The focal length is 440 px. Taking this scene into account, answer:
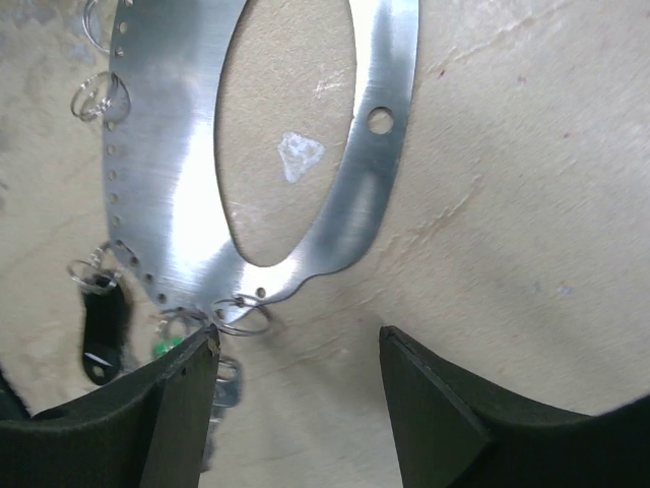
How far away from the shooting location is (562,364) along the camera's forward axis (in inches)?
5.59

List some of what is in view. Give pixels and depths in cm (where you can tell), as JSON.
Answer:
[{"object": "green-headed key", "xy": [163, 347]}, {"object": "black-headed key", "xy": [100, 329], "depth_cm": 18.3}, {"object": "keyring", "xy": [104, 96]}]

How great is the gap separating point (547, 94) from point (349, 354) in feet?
0.349

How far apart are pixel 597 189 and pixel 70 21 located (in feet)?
0.687

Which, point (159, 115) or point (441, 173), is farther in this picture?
point (159, 115)

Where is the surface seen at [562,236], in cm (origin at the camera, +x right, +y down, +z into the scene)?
(7.3, -0.2, 14.0)

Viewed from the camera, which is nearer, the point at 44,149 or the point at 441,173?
the point at 441,173

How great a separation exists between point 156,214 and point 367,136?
88 mm

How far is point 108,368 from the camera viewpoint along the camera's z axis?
0.608 ft

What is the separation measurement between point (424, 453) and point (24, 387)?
0.651 ft

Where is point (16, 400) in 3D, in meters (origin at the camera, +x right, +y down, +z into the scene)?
(-0.149, 0.076, 0.204)

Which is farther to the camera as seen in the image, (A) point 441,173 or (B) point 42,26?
(B) point 42,26

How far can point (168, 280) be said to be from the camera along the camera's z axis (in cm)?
17.6

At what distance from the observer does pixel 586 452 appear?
47 mm

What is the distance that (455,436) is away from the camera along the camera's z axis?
0.253 feet

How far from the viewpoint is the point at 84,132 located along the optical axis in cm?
18.3

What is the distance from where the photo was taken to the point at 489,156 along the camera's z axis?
5.64 inches

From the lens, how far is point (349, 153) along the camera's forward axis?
0.506ft
